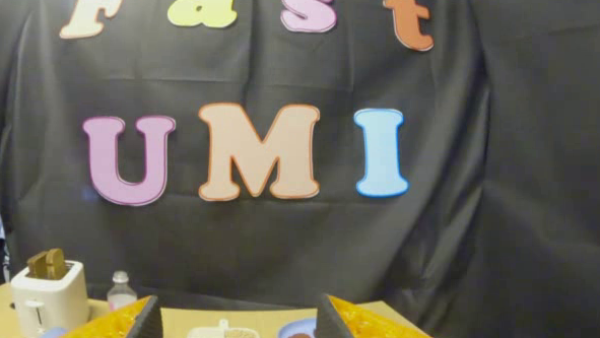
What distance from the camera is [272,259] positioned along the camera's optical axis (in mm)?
976

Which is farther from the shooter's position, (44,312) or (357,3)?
(357,3)

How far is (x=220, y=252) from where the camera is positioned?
959 mm

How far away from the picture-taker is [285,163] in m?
1.014

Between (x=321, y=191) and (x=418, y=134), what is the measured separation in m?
0.414

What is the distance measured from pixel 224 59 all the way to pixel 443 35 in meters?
0.883

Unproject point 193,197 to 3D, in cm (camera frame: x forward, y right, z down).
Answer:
(96.3, -31.9, 9.9)

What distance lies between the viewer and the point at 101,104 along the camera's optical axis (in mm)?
942

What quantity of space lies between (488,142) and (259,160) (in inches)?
34.01

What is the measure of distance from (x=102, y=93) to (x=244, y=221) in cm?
68.3

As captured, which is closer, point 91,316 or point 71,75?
point 91,316

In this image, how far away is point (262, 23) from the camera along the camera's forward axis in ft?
3.470

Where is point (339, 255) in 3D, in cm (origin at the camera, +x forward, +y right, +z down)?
(99.3, 12.8, 30.3)

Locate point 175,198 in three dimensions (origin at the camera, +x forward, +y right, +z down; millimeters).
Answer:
(956, -377, 104)

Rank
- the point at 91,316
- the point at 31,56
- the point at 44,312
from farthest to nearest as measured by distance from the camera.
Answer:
the point at 31,56 → the point at 91,316 → the point at 44,312

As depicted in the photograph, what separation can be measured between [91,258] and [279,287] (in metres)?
0.623

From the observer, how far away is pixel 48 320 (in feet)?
1.431

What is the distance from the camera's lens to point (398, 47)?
3.719 feet

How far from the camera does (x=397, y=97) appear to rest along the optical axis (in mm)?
1107

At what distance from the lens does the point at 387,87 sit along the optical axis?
110.7 centimetres

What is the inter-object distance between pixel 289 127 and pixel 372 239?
1.558 feet

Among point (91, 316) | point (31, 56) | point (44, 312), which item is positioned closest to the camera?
point (44, 312)
